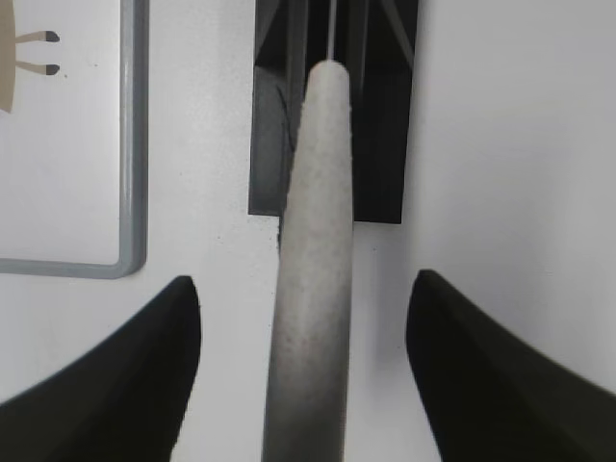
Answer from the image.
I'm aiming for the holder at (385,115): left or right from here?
right

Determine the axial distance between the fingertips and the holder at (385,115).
roughly 13.0 cm

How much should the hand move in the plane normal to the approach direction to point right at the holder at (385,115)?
right: 4.2 cm, up: 2.1 cm

